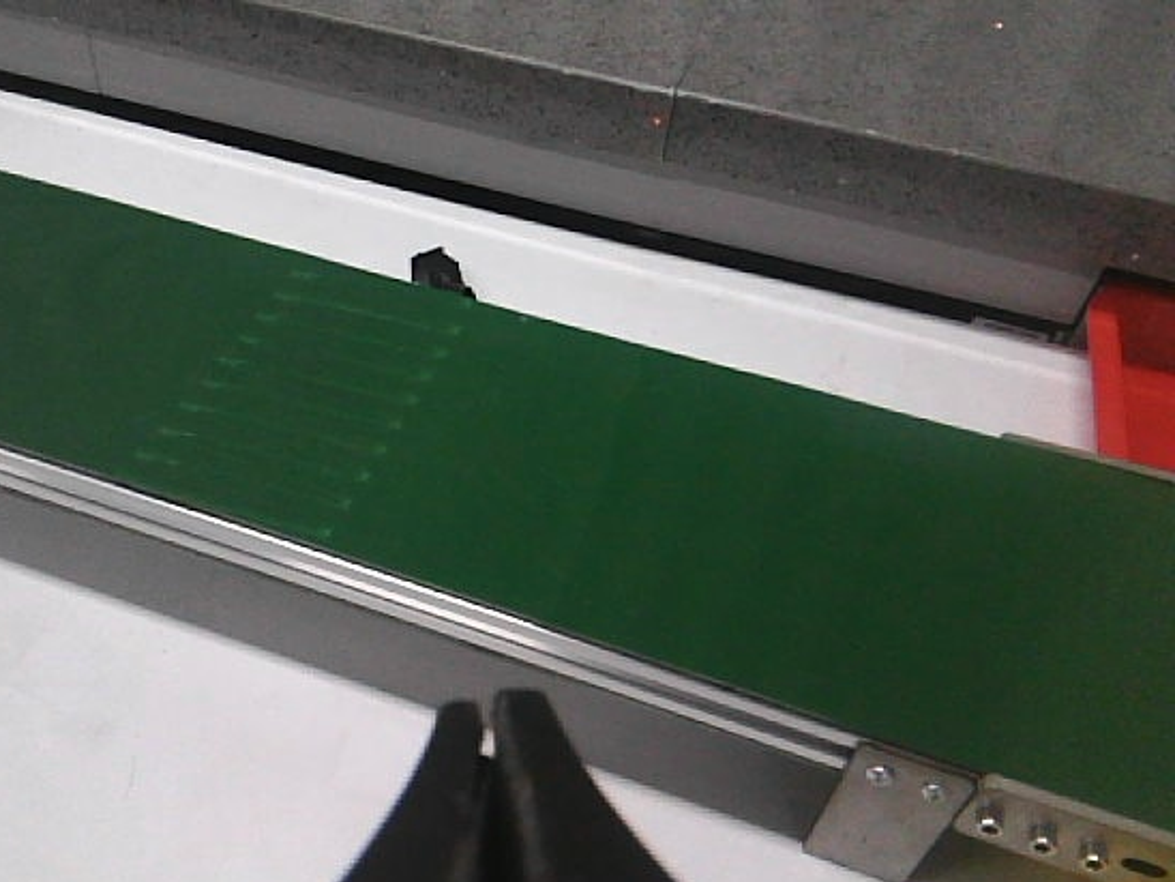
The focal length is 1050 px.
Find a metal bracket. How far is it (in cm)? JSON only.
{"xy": [897, 803], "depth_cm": 31.9}
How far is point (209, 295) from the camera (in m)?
0.438
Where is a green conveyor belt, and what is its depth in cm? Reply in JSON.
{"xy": [953, 595], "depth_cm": 34.6}
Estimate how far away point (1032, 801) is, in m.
0.297
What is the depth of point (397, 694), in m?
0.389
